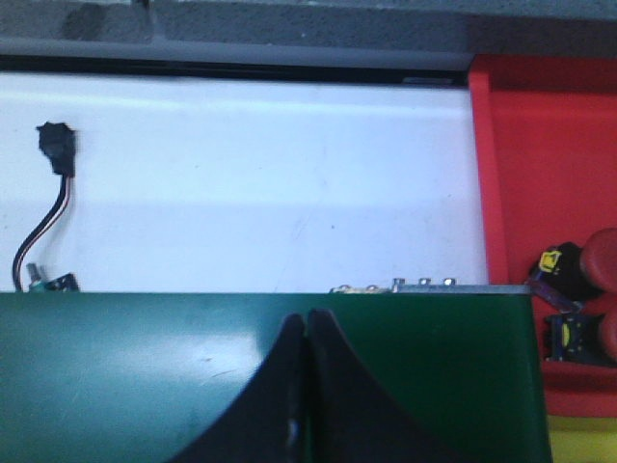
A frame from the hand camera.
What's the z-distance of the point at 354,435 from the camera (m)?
0.066

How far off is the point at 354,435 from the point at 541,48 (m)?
0.314

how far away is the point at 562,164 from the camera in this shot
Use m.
0.351

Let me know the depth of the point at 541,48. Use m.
0.308

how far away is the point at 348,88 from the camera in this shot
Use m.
0.369

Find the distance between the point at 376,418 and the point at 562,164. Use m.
0.338

